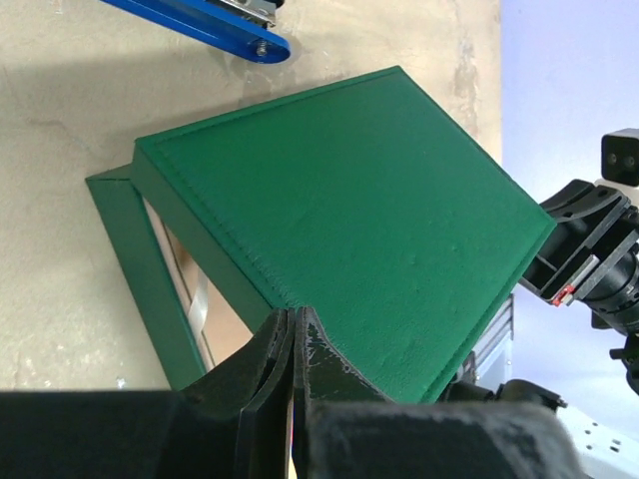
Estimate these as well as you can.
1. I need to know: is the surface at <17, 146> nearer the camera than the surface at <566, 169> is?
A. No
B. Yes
B. Yes
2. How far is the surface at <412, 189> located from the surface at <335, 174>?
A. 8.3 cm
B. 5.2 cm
B. 5.2 cm
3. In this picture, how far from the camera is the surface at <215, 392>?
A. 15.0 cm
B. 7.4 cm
B. 7.4 cm
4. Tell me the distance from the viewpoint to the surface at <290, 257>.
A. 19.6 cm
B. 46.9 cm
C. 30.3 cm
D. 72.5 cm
A. 19.6 cm
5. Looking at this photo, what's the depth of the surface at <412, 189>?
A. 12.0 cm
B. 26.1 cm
B. 26.1 cm
